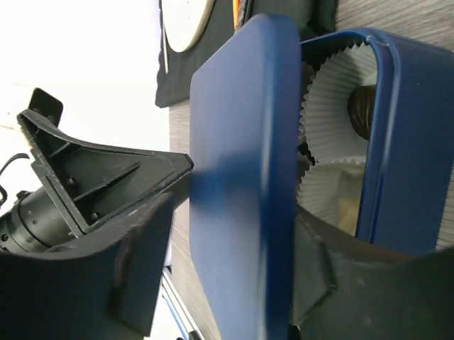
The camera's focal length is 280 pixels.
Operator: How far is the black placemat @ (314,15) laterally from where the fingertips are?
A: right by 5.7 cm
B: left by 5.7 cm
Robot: A
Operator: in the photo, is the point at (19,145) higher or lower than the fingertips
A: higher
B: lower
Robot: A
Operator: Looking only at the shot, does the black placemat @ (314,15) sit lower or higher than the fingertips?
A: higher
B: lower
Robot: A
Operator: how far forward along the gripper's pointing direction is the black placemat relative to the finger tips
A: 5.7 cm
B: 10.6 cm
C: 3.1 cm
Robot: B
